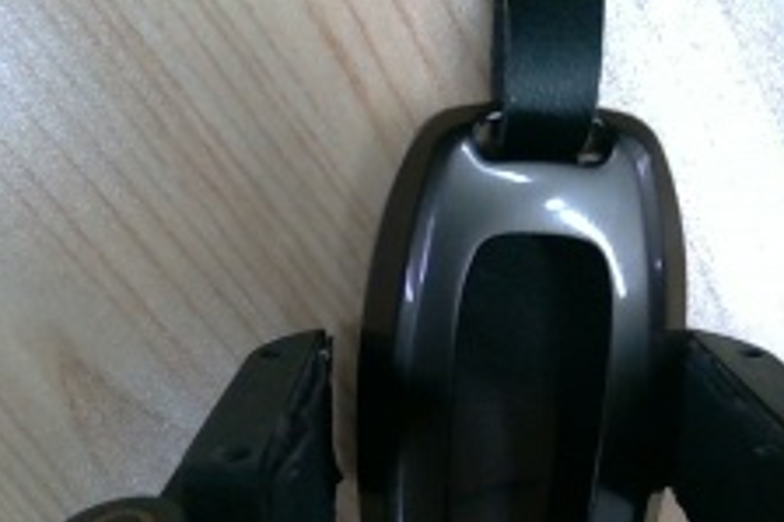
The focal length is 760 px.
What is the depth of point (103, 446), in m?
0.12
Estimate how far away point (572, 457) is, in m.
0.09
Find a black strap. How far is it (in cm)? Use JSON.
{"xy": [547, 12], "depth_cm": 7.7}
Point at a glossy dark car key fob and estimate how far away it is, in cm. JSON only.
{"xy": [519, 432], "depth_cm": 8.9}
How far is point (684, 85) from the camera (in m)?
0.10
